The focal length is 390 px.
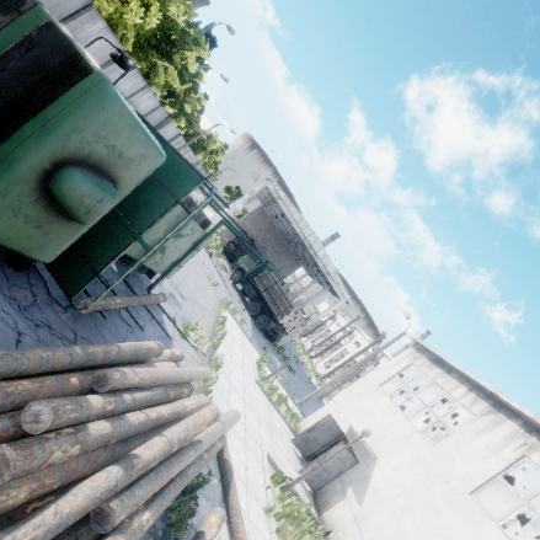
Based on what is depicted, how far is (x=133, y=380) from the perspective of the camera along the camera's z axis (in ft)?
20.3

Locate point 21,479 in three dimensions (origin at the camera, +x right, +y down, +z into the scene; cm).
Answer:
(-237, 200, 385)

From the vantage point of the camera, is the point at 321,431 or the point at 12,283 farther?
the point at 321,431

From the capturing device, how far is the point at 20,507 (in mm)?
3992

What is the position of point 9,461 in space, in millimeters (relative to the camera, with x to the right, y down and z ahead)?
(-2328, 1722, 3606)

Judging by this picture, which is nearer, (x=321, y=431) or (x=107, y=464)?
(x=107, y=464)

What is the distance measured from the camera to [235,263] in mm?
37390

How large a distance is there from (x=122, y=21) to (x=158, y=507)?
529 inches

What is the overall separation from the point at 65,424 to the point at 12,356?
3.10 ft

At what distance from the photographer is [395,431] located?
1599cm

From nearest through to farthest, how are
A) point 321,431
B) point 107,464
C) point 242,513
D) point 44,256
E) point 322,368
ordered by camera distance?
point 107,464, point 44,256, point 242,513, point 321,431, point 322,368

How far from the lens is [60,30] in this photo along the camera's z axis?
5426 mm

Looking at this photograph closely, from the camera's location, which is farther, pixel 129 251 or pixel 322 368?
pixel 322 368

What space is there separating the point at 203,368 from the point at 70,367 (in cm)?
525

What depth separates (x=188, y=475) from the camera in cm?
658

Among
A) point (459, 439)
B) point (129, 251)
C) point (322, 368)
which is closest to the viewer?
point (129, 251)

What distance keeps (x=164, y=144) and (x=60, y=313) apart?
12.4ft

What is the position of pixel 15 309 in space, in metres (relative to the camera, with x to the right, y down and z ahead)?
(-4.04, 0.63, 6.43)

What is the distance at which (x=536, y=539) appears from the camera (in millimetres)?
22874

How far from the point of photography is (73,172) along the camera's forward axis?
5.63 m

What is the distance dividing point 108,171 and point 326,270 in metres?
31.5

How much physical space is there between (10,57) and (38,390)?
14.3 ft

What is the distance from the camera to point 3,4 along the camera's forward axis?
5.48 meters
